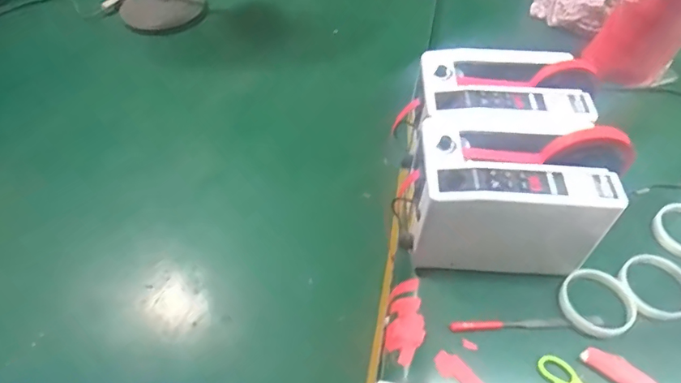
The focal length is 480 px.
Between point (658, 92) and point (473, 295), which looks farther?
point (658, 92)

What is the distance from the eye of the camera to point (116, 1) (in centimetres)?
228.1

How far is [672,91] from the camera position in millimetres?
887

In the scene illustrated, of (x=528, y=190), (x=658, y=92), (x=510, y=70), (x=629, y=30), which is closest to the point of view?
(x=528, y=190)

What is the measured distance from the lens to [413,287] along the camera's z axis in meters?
0.613

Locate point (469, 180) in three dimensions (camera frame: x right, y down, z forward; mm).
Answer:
(141, -12, 521)

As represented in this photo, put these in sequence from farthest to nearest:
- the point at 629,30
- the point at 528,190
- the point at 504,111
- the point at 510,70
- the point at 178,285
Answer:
1. the point at 178,285
2. the point at 629,30
3. the point at 510,70
4. the point at 504,111
5. the point at 528,190

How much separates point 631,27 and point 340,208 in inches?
37.03

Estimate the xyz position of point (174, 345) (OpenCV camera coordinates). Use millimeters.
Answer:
(-476, 441, 1372)

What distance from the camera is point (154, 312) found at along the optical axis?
1430 mm

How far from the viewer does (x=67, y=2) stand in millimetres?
2394

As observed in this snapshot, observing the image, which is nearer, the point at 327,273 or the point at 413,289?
the point at 413,289

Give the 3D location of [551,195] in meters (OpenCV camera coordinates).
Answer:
(0.225, 0.005, 0.510)

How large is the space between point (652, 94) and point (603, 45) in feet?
0.468

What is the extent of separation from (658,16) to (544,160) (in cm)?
41.1

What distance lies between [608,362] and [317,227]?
1045mm

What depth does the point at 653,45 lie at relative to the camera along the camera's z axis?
2.599 ft

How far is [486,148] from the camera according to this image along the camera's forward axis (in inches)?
22.85

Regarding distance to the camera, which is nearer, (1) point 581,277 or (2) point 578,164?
(2) point 578,164

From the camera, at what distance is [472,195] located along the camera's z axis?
1.699ft

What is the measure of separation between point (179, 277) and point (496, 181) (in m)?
1.192

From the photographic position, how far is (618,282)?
1.913ft

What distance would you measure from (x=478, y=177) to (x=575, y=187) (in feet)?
0.341
